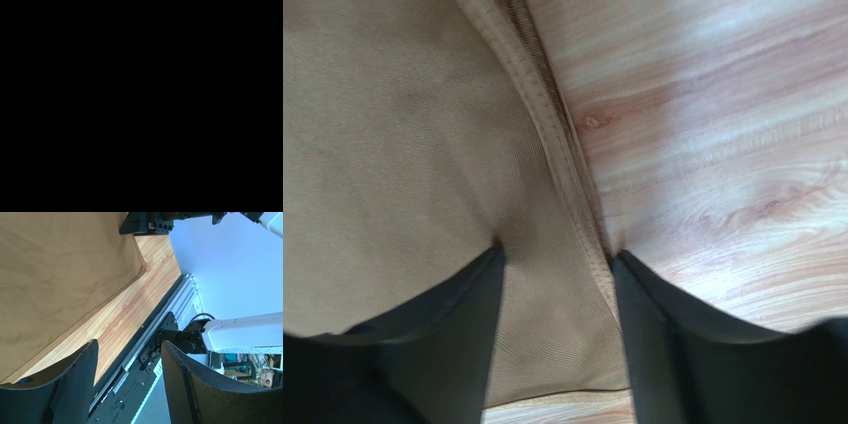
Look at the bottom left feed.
> Is the napkin near [19, 278] further left than the gripper is? Format: JSON
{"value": true}
> Please estimate how far the napkin near [19, 278] lies ahead of the gripper tips along its pointing axis. Answer in cm. Format: JSON
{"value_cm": 15}
